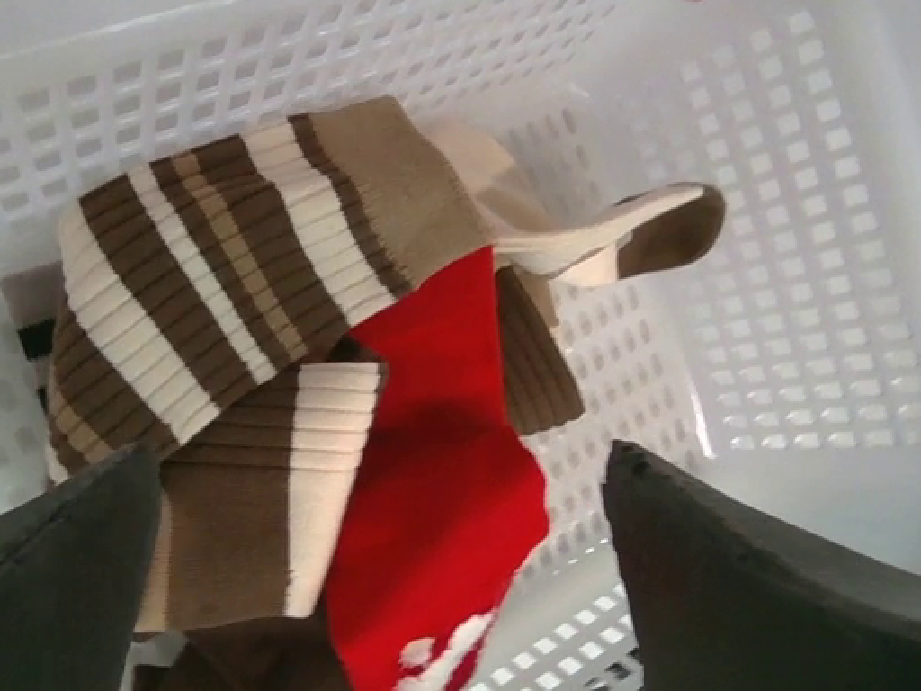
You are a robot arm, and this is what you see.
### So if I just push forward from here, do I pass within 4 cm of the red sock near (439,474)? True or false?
false

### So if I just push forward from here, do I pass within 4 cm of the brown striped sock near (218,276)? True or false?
false

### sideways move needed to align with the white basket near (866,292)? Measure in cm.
right by 17.6 cm

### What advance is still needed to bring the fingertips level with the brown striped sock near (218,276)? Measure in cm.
7.4 cm

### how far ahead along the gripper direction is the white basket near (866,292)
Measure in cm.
11.7 cm

